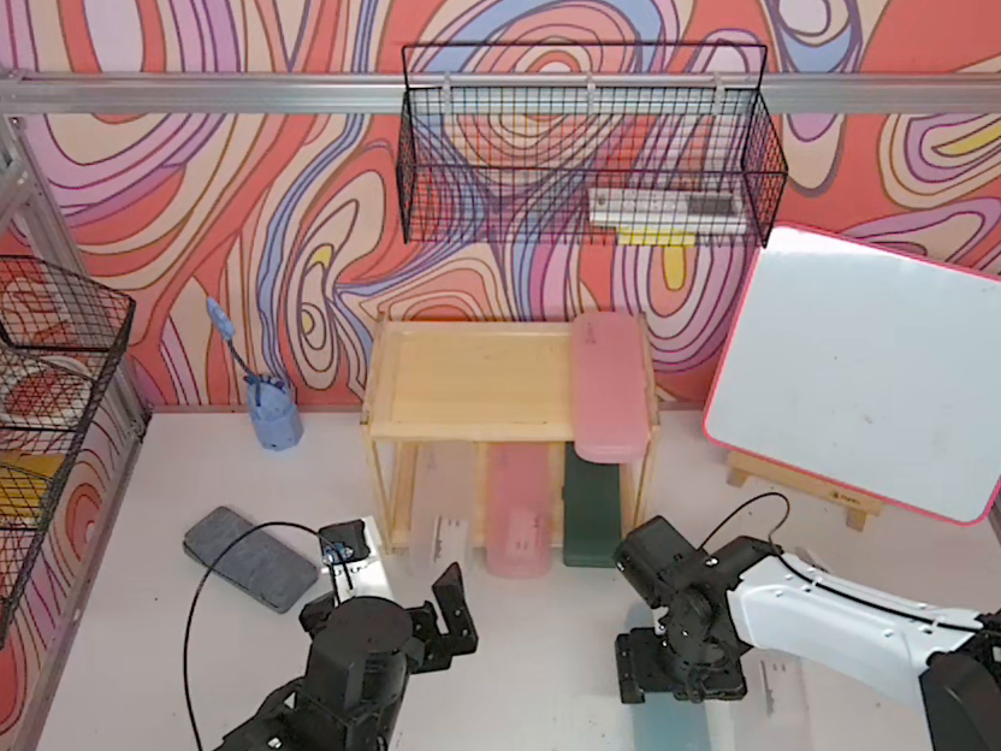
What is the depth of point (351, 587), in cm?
67.8
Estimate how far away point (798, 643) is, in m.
0.63
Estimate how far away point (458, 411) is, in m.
0.94
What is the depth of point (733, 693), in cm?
85.2
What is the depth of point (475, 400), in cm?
94.8
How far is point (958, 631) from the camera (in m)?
0.53
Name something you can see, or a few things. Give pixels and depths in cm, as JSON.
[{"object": "blue giraffe pen holder", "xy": [277, 420], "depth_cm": 114.7}]
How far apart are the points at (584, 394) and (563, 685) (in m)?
0.32
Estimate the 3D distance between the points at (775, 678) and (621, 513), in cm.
26.3
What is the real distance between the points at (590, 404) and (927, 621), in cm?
46.8
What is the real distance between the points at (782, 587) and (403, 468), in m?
0.61
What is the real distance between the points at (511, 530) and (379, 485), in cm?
17.8
